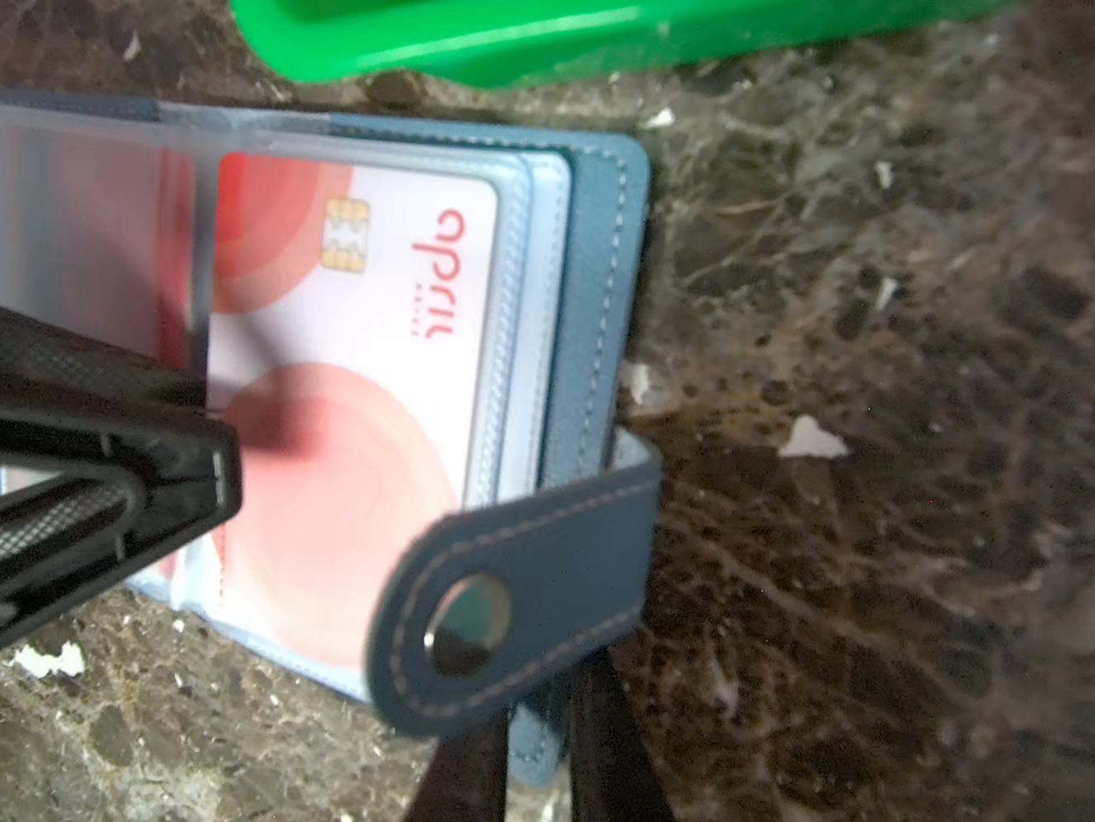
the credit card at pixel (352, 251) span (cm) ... 9.1
